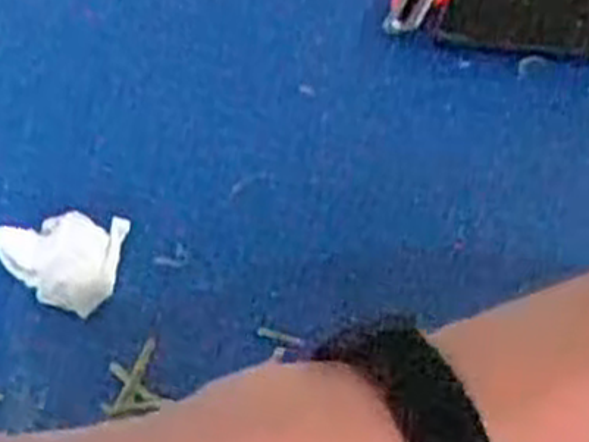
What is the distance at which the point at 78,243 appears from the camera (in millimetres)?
458

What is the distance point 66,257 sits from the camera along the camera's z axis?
45.4cm

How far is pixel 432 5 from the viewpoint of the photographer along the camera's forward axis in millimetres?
657

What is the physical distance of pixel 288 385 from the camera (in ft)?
0.930

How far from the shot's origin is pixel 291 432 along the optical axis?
0.270 meters
